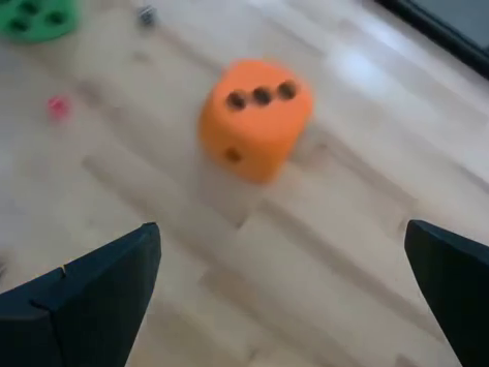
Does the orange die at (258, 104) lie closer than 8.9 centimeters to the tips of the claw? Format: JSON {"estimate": false}
